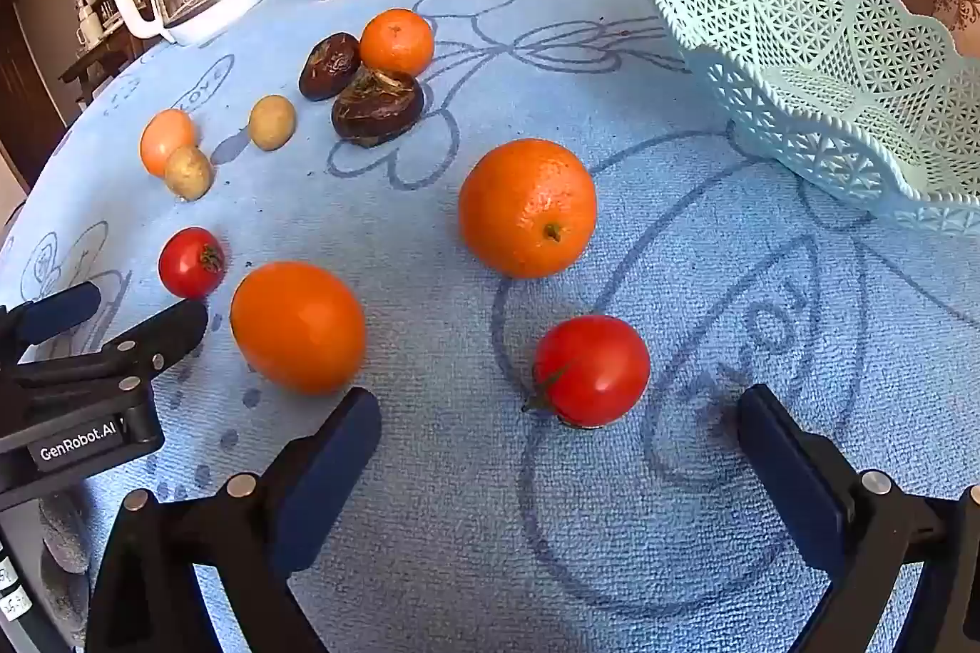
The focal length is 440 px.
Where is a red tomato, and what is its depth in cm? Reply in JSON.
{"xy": [593, 363], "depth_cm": 9.4}
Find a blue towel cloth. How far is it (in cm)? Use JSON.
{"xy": [509, 566], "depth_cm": 8.3}
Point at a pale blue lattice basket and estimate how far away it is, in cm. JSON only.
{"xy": [846, 86], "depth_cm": 19.4}
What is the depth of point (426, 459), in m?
0.100
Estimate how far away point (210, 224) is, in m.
0.153
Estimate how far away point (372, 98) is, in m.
0.161
